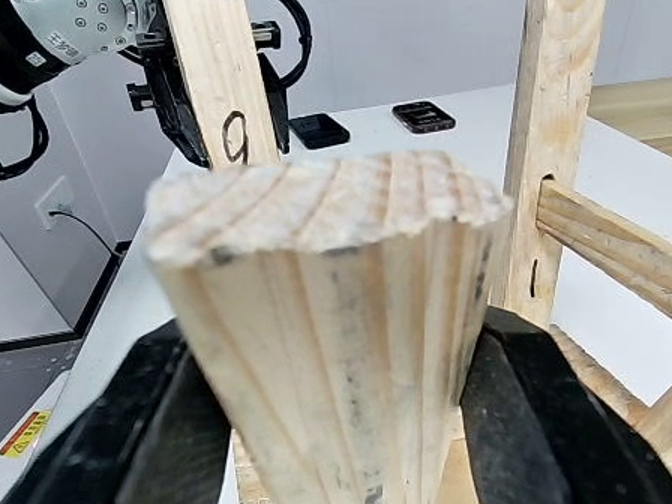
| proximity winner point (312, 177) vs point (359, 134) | point (312, 177) |
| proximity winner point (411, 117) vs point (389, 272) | point (389, 272) |
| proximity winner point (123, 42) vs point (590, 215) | point (590, 215) |
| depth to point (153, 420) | 5.7 centimeters |
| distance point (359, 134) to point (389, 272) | 74.4 centimeters |
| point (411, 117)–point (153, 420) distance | 79.1 centimeters |
